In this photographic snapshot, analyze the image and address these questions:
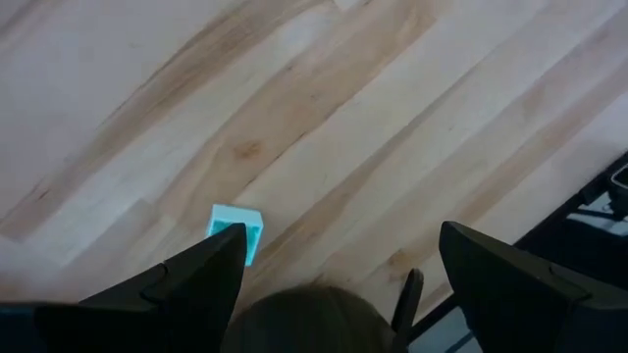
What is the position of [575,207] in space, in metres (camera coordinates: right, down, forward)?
(0.257, 0.028, 0.312)

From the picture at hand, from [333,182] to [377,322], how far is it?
4.07 inches

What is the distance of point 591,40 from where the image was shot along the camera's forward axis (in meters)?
0.24

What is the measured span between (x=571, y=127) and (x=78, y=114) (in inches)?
14.36

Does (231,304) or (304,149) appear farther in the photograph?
(304,149)

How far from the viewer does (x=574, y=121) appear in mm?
270

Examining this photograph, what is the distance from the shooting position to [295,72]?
0.19 metres

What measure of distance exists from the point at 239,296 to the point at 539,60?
29.2cm

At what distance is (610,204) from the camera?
0.30m

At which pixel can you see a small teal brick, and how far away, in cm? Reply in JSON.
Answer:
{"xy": [236, 215], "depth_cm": 20.4}

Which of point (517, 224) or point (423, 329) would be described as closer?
point (517, 224)

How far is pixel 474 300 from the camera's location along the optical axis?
3.43 inches

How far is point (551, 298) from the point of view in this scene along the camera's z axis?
62 millimetres

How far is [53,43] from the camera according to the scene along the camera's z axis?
0.16 meters

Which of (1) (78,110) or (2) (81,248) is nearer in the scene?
(1) (78,110)

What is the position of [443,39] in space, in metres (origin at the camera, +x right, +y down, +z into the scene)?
(0.084, -0.093, 0.209)

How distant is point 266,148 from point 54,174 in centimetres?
12.1

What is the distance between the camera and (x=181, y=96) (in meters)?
0.18
